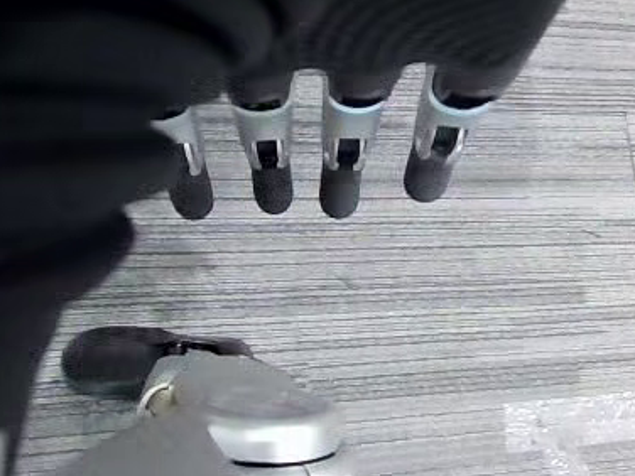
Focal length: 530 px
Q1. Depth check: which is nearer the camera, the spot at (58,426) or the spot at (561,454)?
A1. spot at (58,426)

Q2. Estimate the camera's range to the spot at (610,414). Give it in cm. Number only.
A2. 66.9

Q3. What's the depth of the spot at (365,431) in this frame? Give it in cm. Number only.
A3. 58.3

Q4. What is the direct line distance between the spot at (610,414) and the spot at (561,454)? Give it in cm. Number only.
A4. 8.3

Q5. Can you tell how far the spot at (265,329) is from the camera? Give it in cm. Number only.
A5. 57.3

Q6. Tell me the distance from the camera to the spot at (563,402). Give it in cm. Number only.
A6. 65.6

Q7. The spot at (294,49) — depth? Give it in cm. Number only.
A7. 9.7

